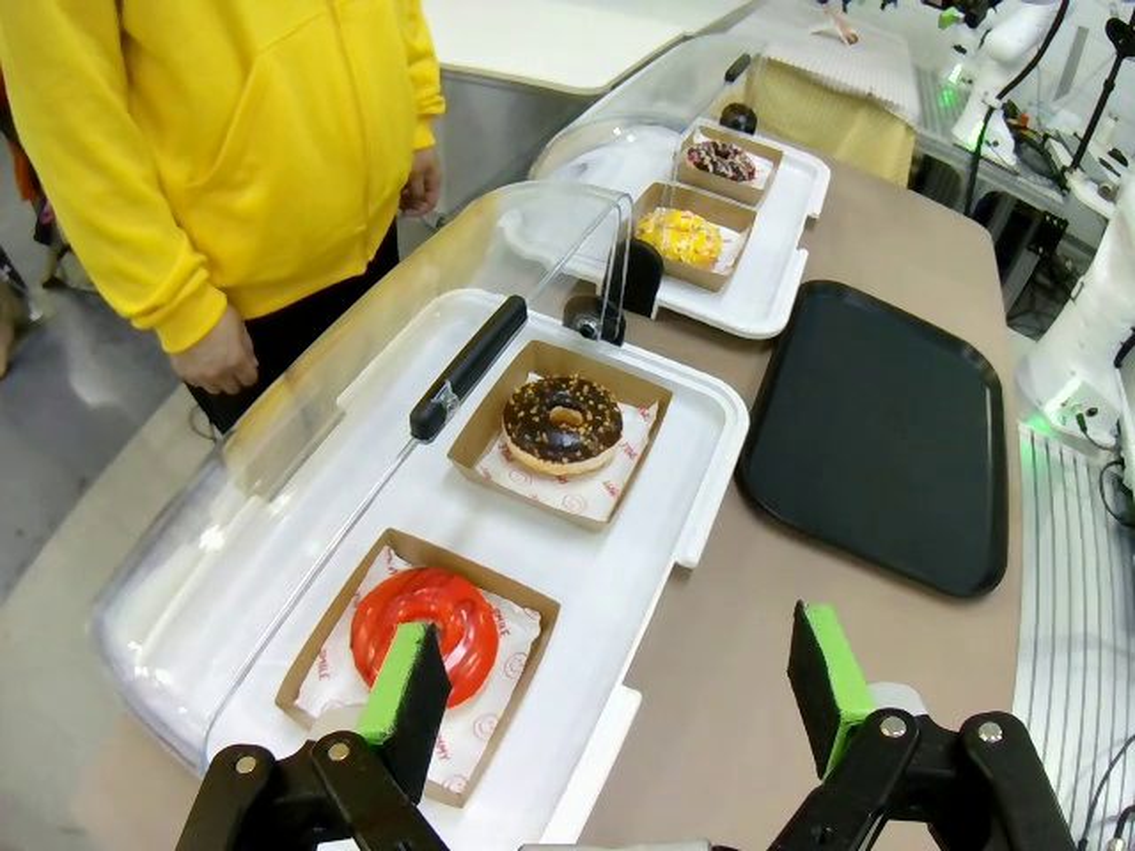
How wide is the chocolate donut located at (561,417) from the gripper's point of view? approx. 9.1 centimetres
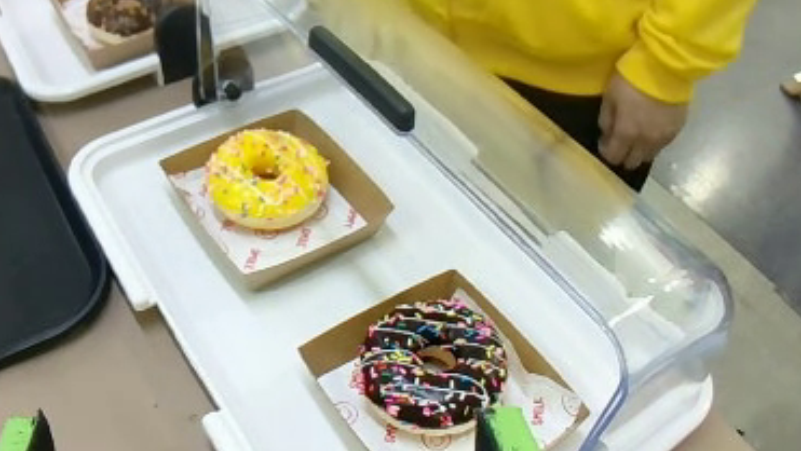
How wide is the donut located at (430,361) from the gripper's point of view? approx. 9.2 centimetres
